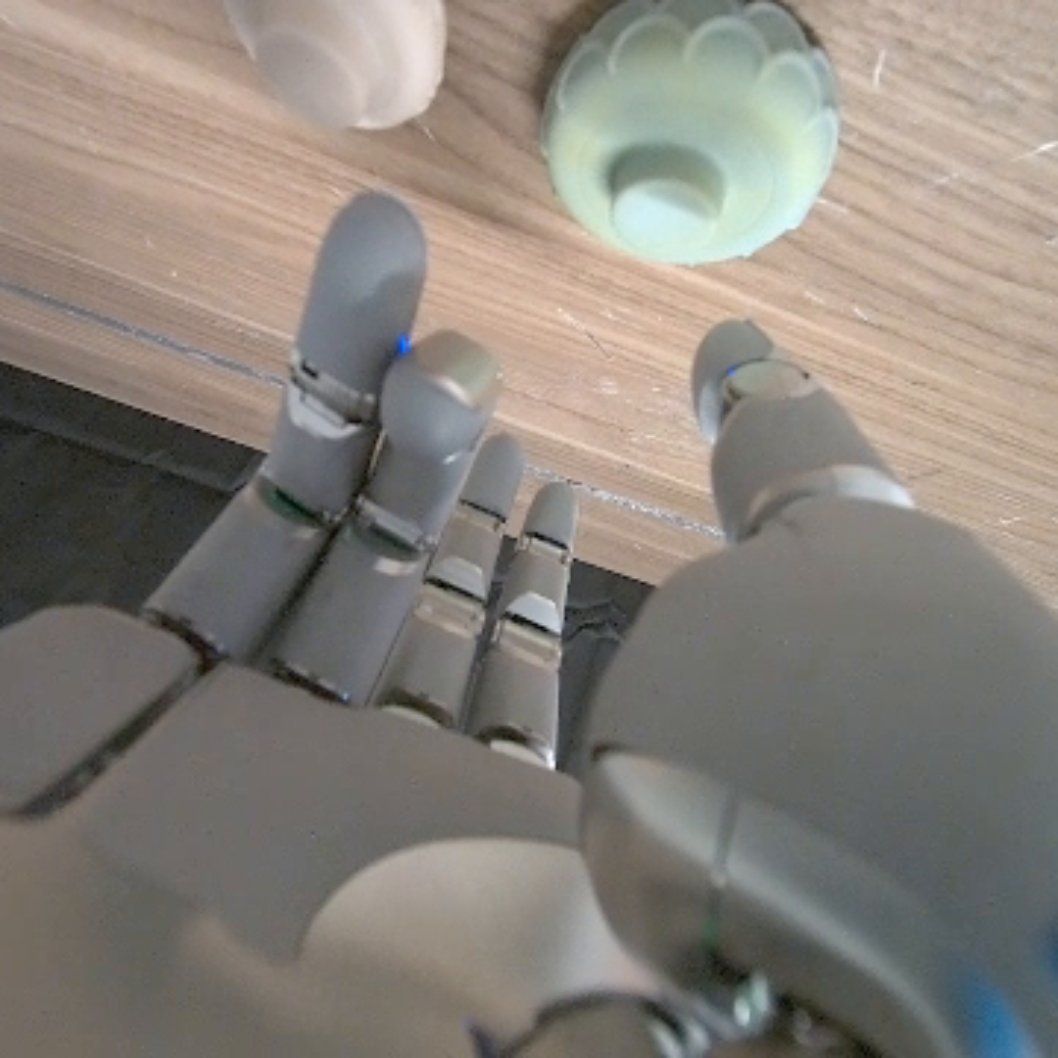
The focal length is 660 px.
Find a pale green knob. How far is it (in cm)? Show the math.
Position in the image: (689, 113)
Endpoints: (542, 132), (836, 132)
Apparent size = 836 - 542 = 294 px
Physical size ~ 6.0 cm
Distance from the camera = focal length * physical size / apparent size = 660 * 6.0 / 294 = 13.5 cm
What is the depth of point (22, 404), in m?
0.66
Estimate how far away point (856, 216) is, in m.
0.17
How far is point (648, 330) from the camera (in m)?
0.24
